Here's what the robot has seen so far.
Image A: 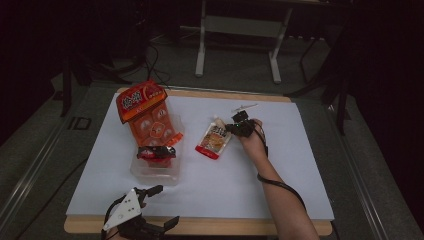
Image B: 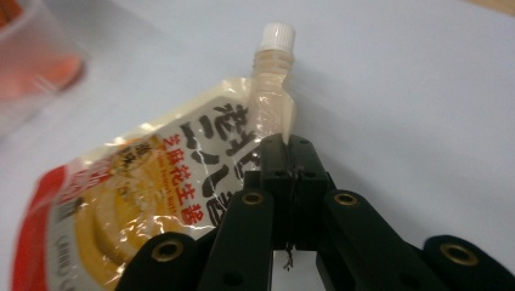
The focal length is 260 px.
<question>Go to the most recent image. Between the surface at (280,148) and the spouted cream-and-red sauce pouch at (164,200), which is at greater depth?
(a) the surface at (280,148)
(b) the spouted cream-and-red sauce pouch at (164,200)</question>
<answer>(b) the spouted cream-and-red sauce pouch at (164,200)</answer>
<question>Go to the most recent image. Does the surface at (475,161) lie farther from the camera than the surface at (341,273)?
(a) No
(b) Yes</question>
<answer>(b) Yes</answer>
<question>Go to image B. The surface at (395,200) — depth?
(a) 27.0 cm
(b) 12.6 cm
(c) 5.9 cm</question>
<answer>(b) 12.6 cm</answer>
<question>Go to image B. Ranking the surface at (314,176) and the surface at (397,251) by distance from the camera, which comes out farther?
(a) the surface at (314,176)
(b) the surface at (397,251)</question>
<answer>(a) the surface at (314,176)</answer>
